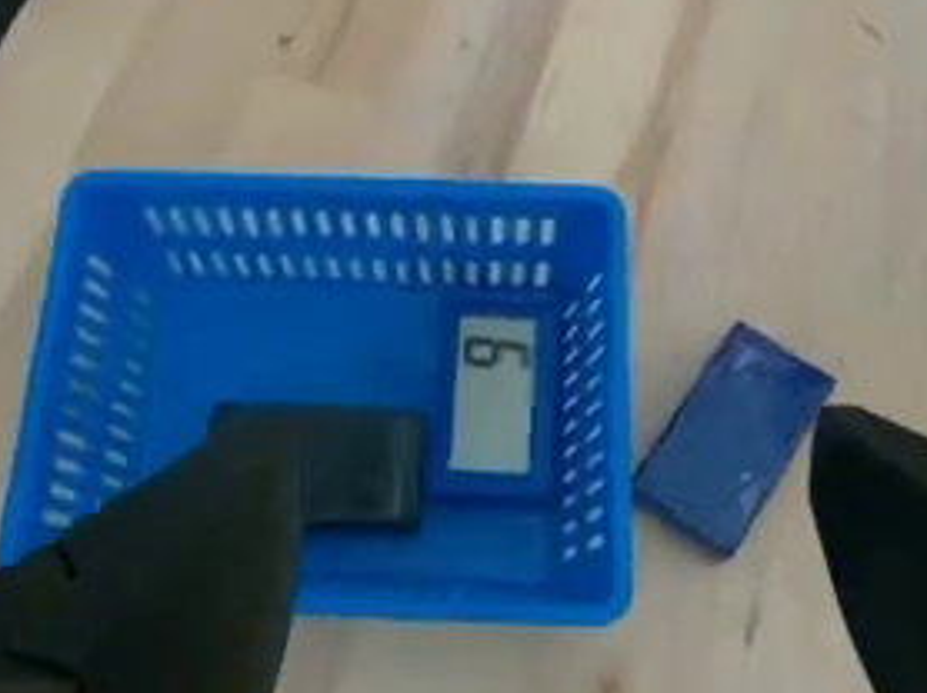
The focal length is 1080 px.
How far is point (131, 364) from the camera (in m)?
0.320
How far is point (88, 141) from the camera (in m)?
0.363
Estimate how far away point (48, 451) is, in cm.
27.1
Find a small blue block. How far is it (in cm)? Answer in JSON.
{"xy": [731, 438], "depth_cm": 30.6}
